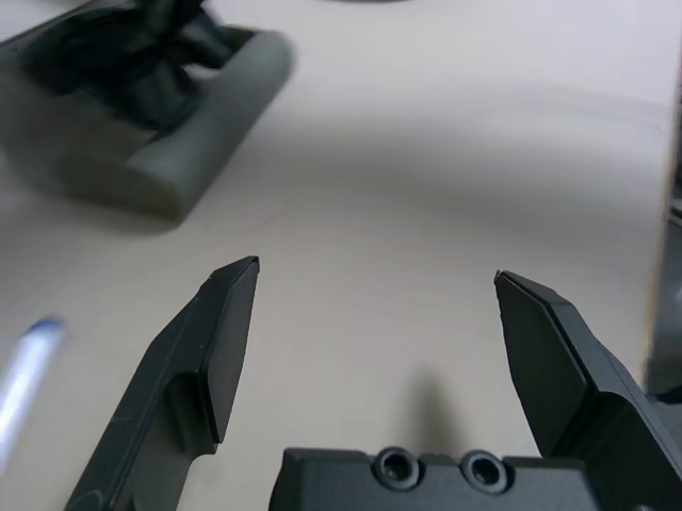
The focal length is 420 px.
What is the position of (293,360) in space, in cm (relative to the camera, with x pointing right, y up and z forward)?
(-1.6, -3.6, 14.6)

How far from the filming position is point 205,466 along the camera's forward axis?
0.121m

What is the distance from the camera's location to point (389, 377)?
14.3cm

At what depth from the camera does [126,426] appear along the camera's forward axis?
0.220ft

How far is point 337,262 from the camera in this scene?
0.580 ft

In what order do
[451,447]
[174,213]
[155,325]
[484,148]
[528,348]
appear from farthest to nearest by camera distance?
[484,148] > [174,213] > [155,325] > [451,447] > [528,348]

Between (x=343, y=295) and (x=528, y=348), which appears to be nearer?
(x=528, y=348)

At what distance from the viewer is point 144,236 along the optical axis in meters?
0.182

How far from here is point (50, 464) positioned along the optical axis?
120mm

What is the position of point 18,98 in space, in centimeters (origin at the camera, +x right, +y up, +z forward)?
(-13.9, 6.9, 18.0)

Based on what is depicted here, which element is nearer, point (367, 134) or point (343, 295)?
point (343, 295)

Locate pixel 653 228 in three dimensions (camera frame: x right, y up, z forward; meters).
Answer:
(0.150, 0.014, 0.200)

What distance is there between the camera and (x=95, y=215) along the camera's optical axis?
0.189 meters

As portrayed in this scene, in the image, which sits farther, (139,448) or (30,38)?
(30,38)

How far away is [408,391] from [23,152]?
0.646 feet

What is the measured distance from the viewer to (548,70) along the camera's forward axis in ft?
1.028

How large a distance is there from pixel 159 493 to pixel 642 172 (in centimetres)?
26.7

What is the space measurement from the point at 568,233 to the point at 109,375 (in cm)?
19.7

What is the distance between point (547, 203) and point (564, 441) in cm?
15.0

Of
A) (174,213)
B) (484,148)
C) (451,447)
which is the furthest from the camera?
(484,148)

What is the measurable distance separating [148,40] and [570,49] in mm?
324

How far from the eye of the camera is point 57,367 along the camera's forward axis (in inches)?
5.50

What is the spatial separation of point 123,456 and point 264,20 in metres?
0.374
